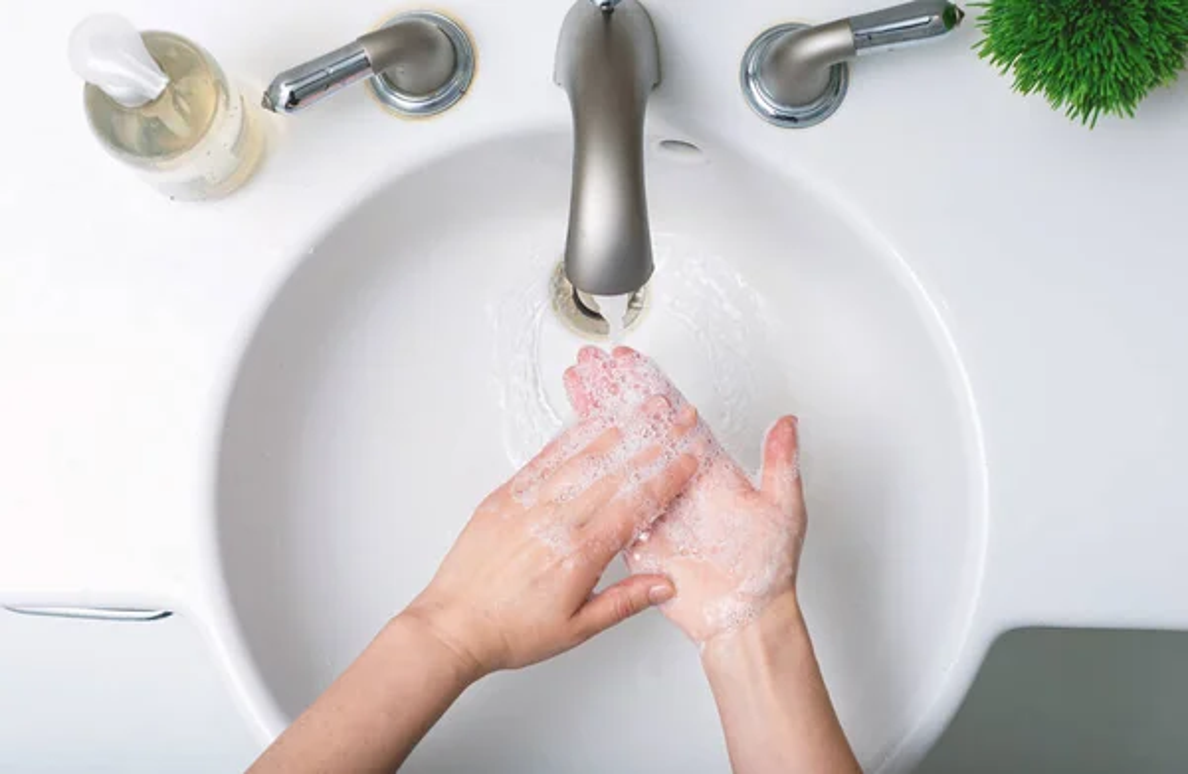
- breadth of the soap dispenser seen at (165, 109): 0.069 m
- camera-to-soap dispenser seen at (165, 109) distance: 0.722 m
